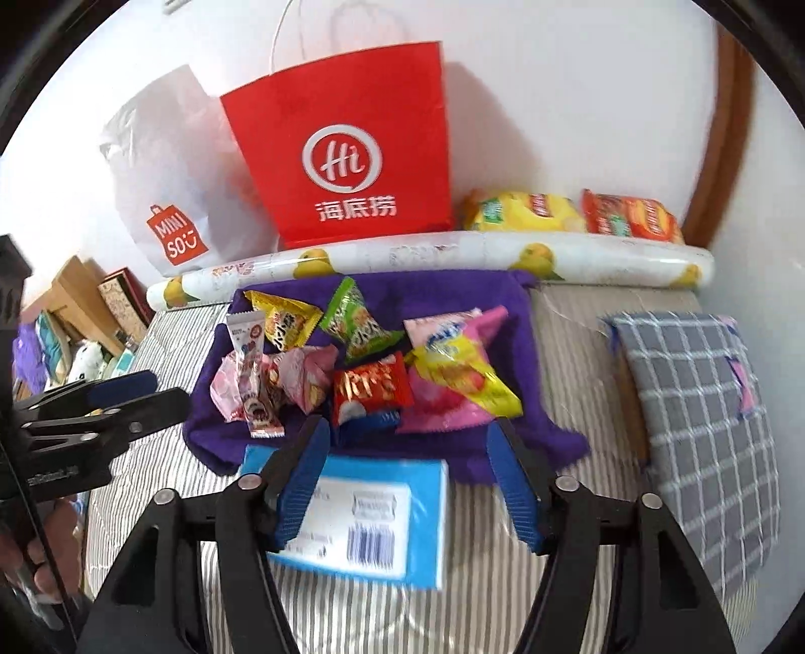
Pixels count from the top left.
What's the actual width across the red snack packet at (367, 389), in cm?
I'd say 4.1 centimetres.

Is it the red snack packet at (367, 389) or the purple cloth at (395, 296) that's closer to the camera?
The red snack packet sits closer.

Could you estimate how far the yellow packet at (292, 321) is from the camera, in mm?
The yellow packet at (292, 321) sits about 326 millimetres away.

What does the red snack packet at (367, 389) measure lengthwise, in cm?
close to 6.4 centimetres

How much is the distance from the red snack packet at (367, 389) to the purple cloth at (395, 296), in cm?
13.3 centimetres

